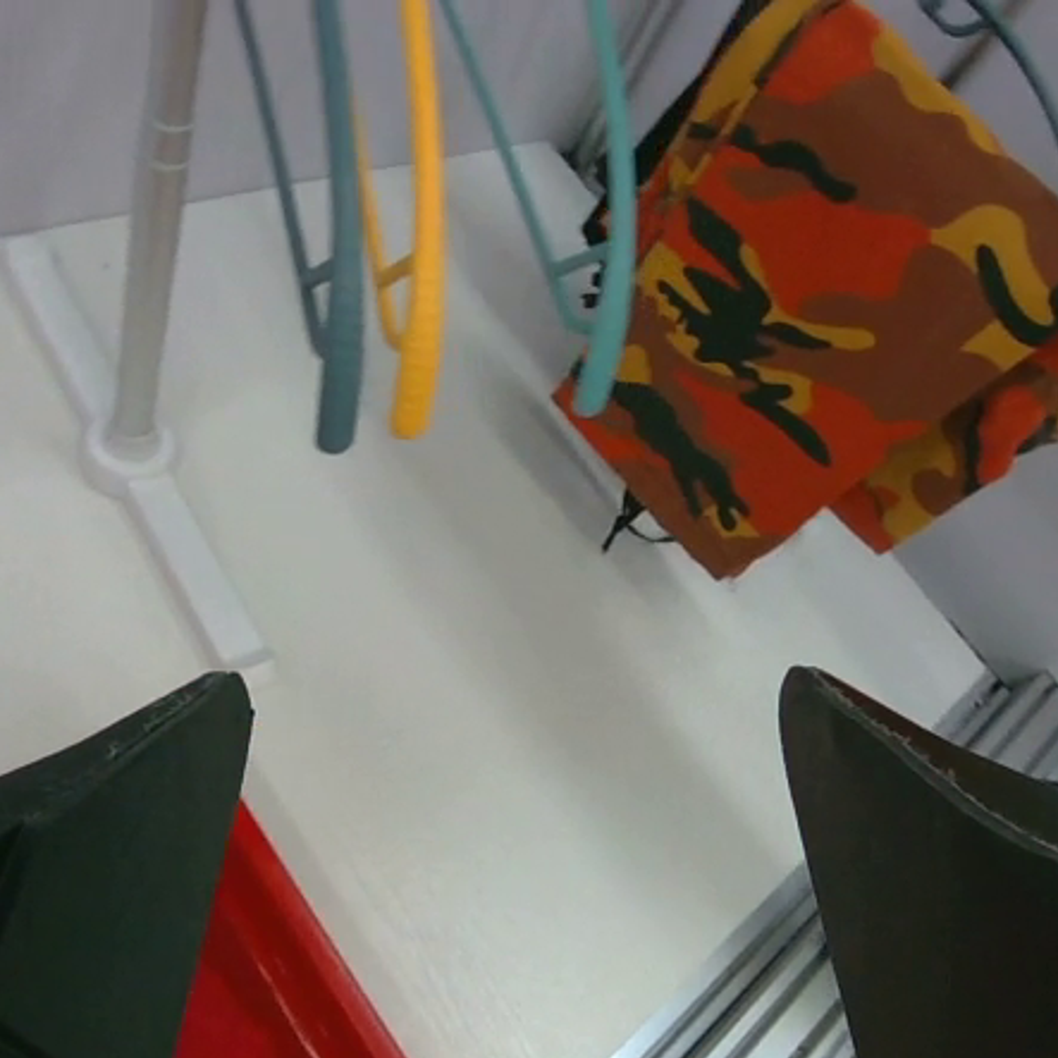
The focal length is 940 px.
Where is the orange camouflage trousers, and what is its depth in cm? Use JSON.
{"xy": [870, 304], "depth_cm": 50.8}
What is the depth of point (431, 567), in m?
0.68
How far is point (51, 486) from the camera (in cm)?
60.1
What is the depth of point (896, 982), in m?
0.10
